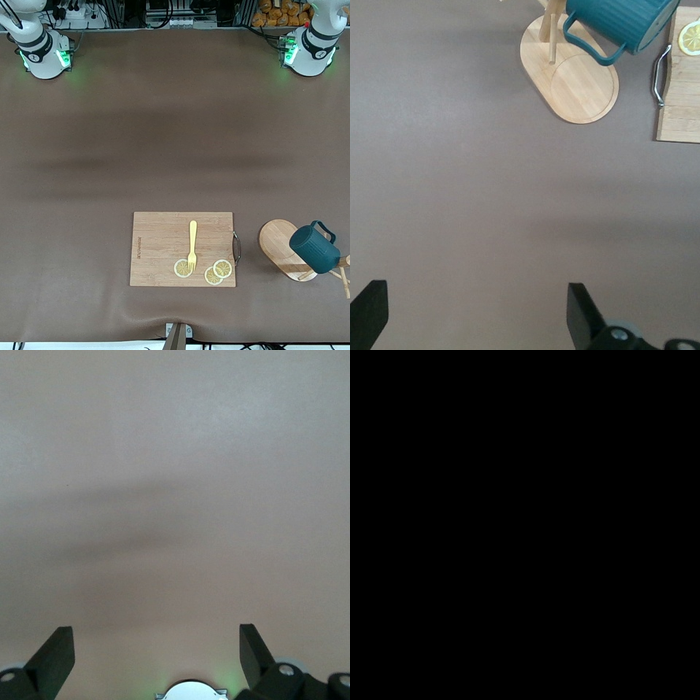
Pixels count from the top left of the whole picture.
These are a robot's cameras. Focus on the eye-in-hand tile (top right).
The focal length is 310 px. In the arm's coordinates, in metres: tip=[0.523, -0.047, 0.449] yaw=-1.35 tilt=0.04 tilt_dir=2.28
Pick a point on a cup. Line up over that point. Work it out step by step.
Cup: pixel (621, 19)
Spot straight below the gripper: (501, 191)
Gap right in the image ≈ 0.134 m
Gap up in the image ≈ 0.215 m
Image right, in the arm's axes = (cos(yaw), sin(yaw)) = (cos(-1.35), sin(-1.35)) = (0.219, -0.976)
Image up, in the arm's axes = (-sin(yaw), cos(yaw)) = (0.976, 0.219)
Move = gap right × image right + gap up × image up = 0.134 × (0.219, -0.976) + 0.215 × (0.976, 0.219) = (0.239, -0.084) m
Target = tip + move = (0.523, -0.047) + (0.239, -0.084) = (0.762, -0.131) m
Distance to move = √(0.239² + (-0.084)²) = 0.253 m
Already lined up (within 0.02 m)? 0.253 ≥ 0.02, so no
